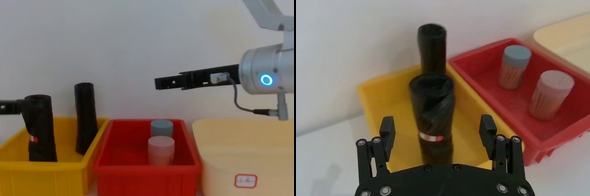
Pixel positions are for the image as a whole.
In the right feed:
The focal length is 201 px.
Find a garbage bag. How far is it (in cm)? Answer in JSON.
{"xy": [433, 105], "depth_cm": 20.6}
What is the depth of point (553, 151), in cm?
34.6
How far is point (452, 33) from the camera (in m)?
0.383
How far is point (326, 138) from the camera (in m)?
0.365
